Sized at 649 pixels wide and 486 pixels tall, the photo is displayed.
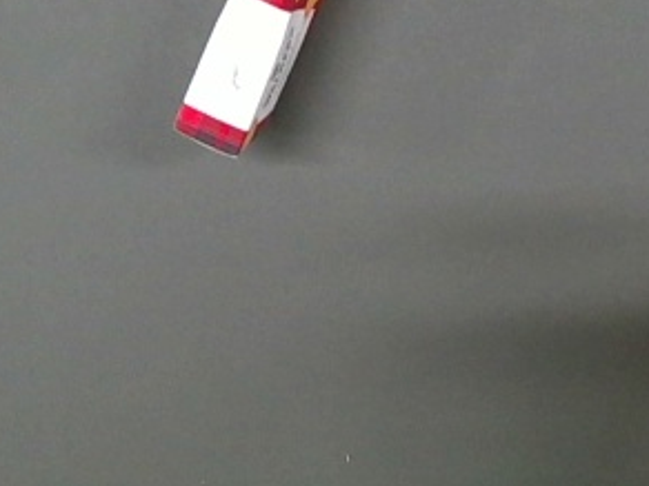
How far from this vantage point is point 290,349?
65.8cm

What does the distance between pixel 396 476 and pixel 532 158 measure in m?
0.276

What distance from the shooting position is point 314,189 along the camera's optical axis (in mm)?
616

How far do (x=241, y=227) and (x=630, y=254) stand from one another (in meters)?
0.283

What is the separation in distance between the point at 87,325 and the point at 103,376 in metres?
0.044

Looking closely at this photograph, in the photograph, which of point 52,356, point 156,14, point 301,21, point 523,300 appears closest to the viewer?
point 301,21

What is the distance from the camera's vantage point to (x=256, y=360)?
66.4 cm

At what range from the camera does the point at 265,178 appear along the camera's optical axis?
61.7 centimetres

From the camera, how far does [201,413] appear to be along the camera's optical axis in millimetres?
683

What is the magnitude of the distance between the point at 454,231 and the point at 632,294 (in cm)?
14.1

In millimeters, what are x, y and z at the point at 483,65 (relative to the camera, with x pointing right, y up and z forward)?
(108, 121, 578)

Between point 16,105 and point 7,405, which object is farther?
point 7,405

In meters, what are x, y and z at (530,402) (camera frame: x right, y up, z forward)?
(0.159, -0.123, 0.657)

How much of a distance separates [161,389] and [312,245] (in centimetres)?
16.9

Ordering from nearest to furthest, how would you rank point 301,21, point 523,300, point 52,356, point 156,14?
1. point 301,21
2. point 156,14
3. point 523,300
4. point 52,356

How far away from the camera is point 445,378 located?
2.154ft

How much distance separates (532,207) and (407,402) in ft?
0.592

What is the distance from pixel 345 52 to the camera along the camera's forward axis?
583 mm

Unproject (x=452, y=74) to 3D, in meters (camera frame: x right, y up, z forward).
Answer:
(0.088, 0.115, 0.582)

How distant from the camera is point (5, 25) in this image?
596mm

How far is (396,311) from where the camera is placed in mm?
642

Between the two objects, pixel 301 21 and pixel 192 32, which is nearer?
pixel 301 21

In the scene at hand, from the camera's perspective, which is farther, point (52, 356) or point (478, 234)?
point (52, 356)
